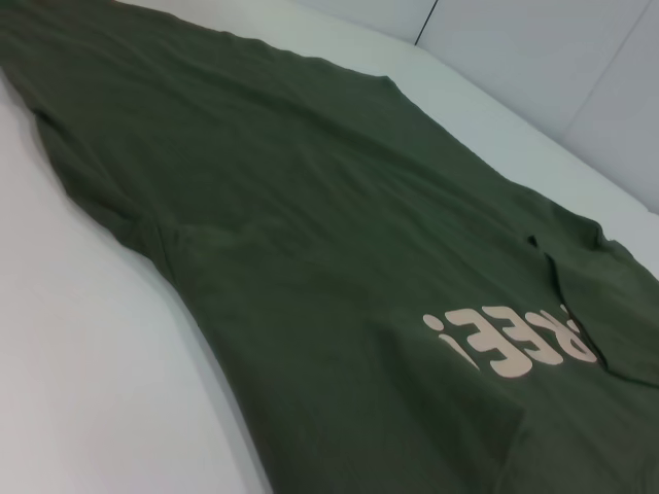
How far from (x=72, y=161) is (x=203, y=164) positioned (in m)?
0.09

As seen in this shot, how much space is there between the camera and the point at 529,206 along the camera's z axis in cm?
63.0

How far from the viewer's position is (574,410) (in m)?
0.35

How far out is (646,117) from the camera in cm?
92.8

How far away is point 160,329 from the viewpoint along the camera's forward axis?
0.27 meters

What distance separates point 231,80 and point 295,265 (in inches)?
11.16

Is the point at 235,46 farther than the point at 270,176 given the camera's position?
Yes

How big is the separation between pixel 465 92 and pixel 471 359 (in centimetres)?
79.8

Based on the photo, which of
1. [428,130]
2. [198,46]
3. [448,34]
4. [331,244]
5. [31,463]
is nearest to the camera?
[31,463]

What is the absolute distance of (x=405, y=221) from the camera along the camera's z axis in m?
0.47

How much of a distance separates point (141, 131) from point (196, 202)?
8.5 cm

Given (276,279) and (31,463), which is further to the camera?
(276,279)

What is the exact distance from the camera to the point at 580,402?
0.36 meters

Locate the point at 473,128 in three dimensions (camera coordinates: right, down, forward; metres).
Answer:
(0.205, -0.168, 0.858)

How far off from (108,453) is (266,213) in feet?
0.68

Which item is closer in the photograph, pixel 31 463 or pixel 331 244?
pixel 31 463

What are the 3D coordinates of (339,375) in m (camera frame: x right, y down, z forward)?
(0.008, 0.057, 0.287)

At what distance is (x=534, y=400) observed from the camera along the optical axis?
343mm

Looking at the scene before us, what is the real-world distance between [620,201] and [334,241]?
61.6cm

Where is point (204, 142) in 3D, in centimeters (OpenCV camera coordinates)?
(-8.3, -7.7, 44.4)

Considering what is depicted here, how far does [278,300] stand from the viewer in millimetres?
316

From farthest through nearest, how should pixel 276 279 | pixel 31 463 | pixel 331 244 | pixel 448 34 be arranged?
pixel 448 34
pixel 331 244
pixel 276 279
pixel 31 463

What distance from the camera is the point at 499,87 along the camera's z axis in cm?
111.6
